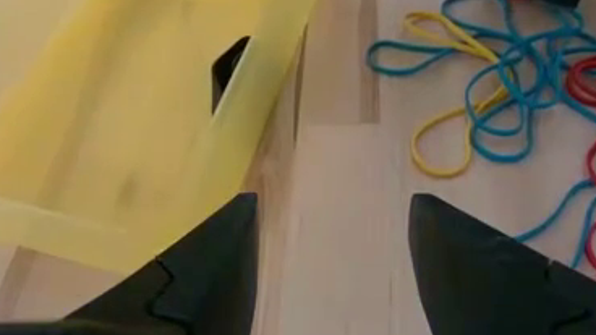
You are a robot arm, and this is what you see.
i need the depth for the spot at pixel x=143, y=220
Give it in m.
About 0.257 metres
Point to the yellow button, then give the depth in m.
I don't see the yellow button anywhere in the frame.
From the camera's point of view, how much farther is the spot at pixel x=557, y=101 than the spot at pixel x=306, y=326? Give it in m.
About 0.050 metres
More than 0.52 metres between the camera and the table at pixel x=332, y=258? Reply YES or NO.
NO
